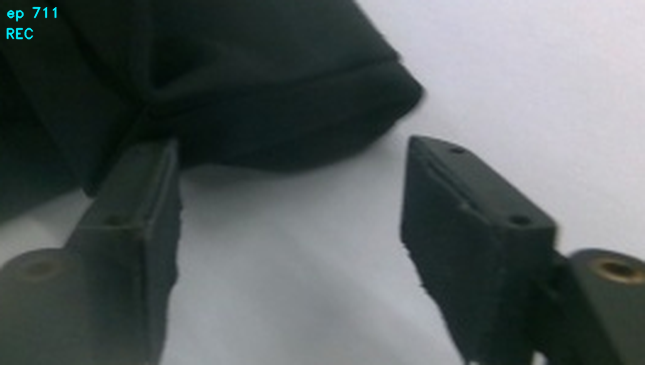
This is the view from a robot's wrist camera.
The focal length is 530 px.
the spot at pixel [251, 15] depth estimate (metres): 0.141
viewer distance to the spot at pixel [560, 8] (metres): 0.217
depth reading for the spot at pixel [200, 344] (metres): 0.122
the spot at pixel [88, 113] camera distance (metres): 0.117
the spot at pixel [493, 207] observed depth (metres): 0.079
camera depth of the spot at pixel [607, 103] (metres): 0.192
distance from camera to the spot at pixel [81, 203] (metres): 0.121
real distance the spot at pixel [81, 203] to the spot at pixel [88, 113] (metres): 0.022
